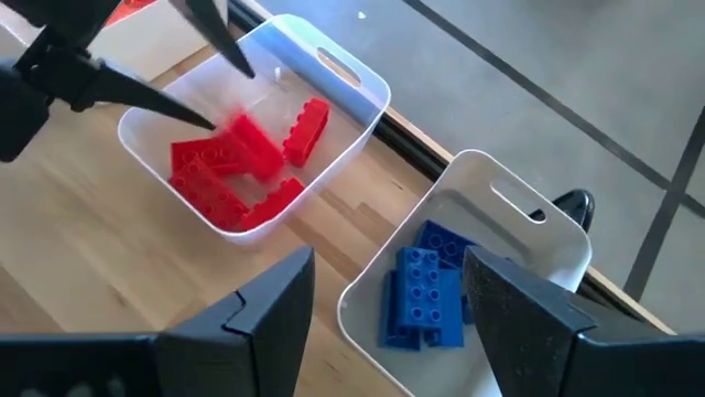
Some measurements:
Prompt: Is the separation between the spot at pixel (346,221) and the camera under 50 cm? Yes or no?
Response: yes

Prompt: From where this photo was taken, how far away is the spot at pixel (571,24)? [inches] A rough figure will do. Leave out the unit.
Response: 71

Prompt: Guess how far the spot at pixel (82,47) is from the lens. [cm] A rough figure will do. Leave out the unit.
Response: 20

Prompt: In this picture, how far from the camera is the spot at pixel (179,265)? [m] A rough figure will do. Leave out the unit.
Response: 0.31

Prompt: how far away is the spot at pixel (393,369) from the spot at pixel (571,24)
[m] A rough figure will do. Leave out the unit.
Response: 2.11

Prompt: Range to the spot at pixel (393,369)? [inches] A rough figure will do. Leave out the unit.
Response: 12

